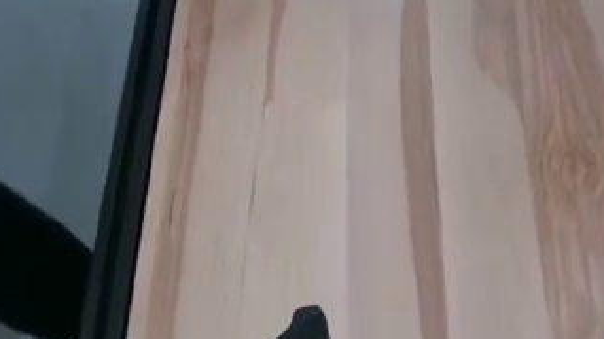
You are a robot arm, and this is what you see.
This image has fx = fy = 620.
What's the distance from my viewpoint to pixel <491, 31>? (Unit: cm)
32.9
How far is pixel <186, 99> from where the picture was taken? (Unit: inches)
13.7
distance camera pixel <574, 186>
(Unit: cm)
27.4
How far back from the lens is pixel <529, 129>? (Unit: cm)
29.4
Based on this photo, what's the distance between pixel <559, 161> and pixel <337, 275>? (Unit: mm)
119
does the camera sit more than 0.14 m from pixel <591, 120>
Yes
